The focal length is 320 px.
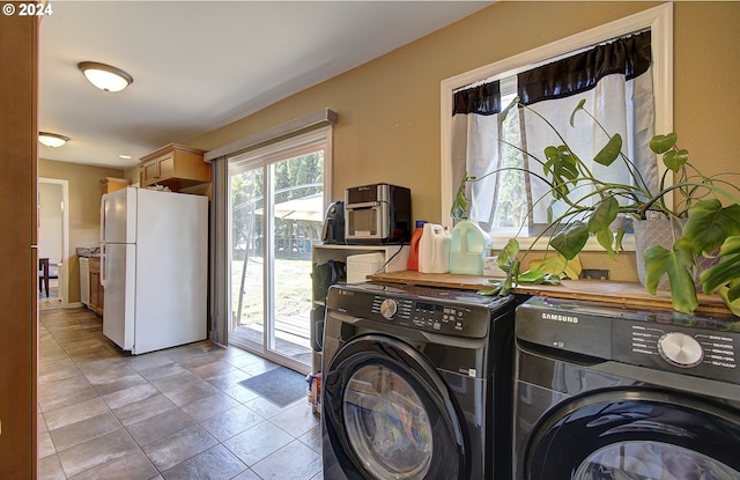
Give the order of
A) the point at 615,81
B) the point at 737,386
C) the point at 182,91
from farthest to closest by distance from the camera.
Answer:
the point at 182,91
the point at 615,81
the point at 737,386

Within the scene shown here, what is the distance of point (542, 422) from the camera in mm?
834

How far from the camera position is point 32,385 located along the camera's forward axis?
3.94ft

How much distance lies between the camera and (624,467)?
2.54 ft

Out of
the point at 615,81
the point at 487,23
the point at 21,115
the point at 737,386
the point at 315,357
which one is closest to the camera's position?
the point at 737,386

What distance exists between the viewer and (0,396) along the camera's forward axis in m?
1.14

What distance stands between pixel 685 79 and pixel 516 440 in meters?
1.59

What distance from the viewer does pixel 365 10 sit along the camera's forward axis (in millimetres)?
1847

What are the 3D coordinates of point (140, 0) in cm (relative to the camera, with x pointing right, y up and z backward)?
(-129, 134, -177)

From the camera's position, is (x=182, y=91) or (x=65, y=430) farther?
(x=182, y=91)

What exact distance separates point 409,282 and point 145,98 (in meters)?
3.21

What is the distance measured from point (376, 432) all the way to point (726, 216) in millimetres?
1244

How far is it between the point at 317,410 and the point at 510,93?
7.80ft

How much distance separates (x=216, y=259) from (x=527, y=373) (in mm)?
3622

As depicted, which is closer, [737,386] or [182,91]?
[737,386]

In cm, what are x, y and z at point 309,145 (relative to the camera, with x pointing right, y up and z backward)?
(-55, 86, -286)

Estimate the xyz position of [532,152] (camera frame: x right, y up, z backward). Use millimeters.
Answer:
(862, 466, -1678)

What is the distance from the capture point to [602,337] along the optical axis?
79 cm

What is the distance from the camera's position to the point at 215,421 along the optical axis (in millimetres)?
2072

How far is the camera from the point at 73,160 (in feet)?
17.8

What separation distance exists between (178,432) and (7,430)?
0.95 m

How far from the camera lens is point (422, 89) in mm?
2084

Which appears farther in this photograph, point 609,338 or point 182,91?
point 182,91
